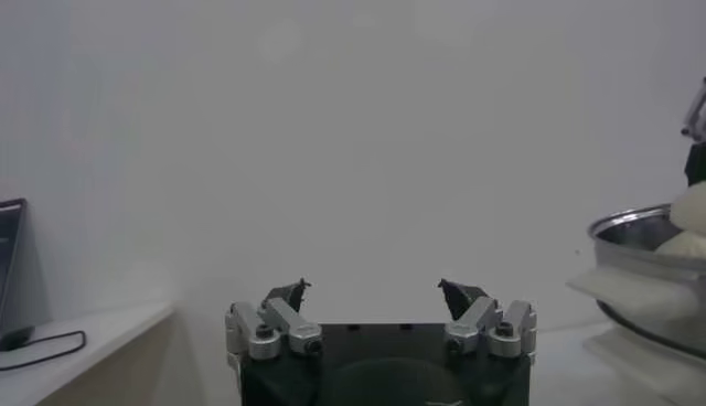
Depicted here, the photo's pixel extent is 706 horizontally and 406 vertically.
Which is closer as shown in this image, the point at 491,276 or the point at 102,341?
the point at 102,341

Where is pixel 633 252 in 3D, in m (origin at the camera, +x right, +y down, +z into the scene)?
(0.228, 0.039, 0.294)

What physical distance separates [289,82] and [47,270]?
545 mm

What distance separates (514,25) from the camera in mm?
574

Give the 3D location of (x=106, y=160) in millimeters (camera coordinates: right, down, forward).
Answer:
(-421, -74, 610)

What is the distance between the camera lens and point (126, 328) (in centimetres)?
55.9

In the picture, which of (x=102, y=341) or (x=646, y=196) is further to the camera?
(x=646, y=196)

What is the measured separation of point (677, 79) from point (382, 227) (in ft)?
1.76

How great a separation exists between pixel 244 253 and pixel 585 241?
59.2cm

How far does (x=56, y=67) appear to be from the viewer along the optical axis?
0.59 metres

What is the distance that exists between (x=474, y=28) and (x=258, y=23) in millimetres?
346

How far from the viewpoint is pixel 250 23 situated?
57.8 centimetres

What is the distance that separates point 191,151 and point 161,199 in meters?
0.10

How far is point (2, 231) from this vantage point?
0.61 meters

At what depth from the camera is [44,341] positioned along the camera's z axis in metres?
0.56

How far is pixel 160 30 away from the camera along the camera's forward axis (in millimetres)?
580

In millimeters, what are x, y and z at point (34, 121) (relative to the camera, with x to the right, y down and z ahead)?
(-535, -138, 600)

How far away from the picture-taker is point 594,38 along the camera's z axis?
576 mm

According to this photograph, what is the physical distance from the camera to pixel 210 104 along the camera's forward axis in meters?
0.60

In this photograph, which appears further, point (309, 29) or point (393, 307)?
point (393, 307)

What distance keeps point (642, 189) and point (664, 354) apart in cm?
43.6
